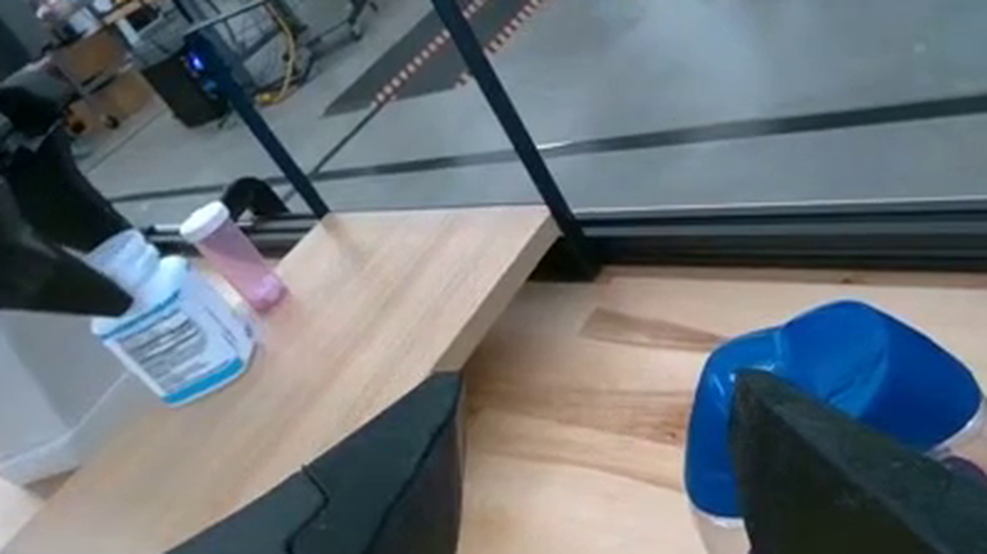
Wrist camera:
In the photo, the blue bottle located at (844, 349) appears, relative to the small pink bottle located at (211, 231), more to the right.
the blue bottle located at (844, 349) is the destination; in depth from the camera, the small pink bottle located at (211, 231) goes closer
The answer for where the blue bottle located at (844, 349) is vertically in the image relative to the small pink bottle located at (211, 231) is down.
